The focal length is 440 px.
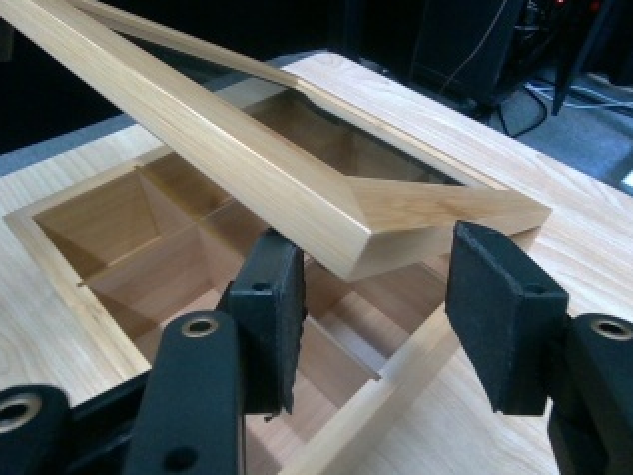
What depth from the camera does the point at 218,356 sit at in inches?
2.41

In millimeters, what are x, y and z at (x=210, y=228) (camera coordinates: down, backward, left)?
(-5, -256, 61)

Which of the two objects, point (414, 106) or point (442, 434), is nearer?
point (442, 434)

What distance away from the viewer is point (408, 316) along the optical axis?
27.5cm

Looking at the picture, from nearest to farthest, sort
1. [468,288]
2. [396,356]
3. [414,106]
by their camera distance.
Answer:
[468,288] → [396,356] → [414,106]

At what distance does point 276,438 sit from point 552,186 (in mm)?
335

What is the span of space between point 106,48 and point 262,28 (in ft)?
5.16

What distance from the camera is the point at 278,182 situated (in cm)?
9.0

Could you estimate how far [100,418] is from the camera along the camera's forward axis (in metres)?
0.06

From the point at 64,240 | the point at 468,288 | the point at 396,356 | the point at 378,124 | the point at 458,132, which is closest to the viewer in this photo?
the point at 468,288

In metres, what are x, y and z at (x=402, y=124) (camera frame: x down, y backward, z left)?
(-0.123, -0.469, -0.094)

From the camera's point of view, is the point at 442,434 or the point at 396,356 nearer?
the point at 396,356

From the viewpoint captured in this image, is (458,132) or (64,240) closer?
(64,240)

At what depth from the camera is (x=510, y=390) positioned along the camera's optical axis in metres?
0.07

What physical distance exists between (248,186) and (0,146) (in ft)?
4.70

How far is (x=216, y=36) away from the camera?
146.7cm

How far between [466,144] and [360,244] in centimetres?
40.7

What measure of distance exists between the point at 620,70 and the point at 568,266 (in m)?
1.90

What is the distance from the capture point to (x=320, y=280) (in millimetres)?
273

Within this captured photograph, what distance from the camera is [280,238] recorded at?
0.09 meters

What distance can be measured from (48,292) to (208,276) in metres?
0.12

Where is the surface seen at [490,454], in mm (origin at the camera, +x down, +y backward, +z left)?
(122, -240, -98)

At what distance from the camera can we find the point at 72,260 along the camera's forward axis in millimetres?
295
